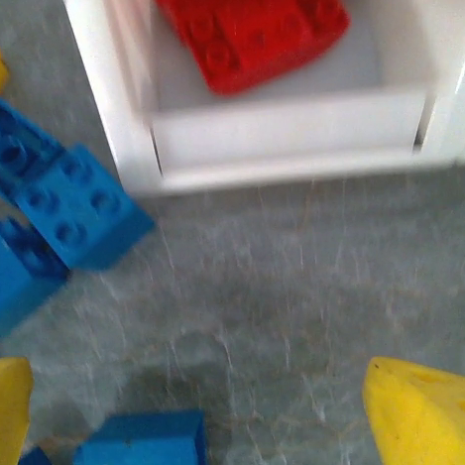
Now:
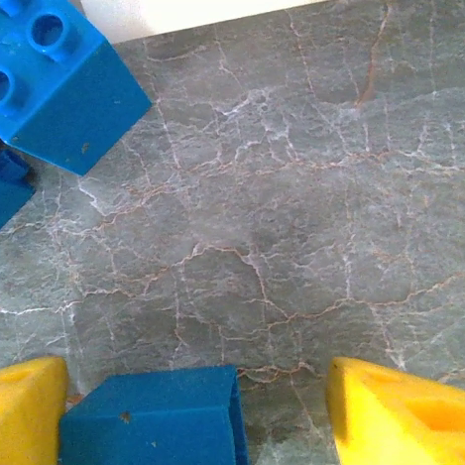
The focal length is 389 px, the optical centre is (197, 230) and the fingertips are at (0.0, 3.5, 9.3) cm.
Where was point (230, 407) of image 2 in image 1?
[196, 439]
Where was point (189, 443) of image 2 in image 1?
[166, 463]
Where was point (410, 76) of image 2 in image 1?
[330, 218]
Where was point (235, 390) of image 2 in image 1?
[201, 427]
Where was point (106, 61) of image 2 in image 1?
[133, 215]
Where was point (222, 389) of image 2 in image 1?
[192, 426]
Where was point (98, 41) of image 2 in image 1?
[131, 208]
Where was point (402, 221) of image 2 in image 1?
[323, 315]
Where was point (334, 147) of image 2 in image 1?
[280, 261]
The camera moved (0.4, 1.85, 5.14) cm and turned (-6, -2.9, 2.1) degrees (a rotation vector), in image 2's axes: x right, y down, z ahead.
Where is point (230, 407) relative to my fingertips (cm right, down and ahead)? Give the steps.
Match in image 1: (196, 439)
Lens distortion: too large to triangulate
Depth by eye ≈ 8.8 cm
Right of the camera = (x - centre x) * depth / focal length = (230 - 197) * 8.8 / 389 = 0.7 cm
Down from the camera = (y - centre y) * depth / focal length = (407 - 230) * 8.8 / 389 = 4.0 cm
Offset = (right, down, depth) - fingertips = (0.7, 4.0, 8.8) - (0.0, 3.5, 9.3) = (0.7, 0.5, -0.5) cm
Is that point where the fingertips would close? yes
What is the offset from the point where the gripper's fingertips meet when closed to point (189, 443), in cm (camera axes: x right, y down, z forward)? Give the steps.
Match in image 1: (166, 463)
Lens distortion: too large to triangulate
Depth by eye ≈ 8.1 cm
Right of the camera = (x - centre x) * depth / focal length = (189 - 197) * 8.1 / 389 = -0.2 cm
Down from the camera = (y - centre y) * depth / focal length = (443 - 230) * 8.1 / 389 = 4.4 cm
Offset = (right, down, depth) - fingertips = (-0.2, 4.4, 8.1) - (0.0, 3.5, 9.3) = (-0.2, 0.9, -1.2) cm
Is that point where the fingertips would close? yes
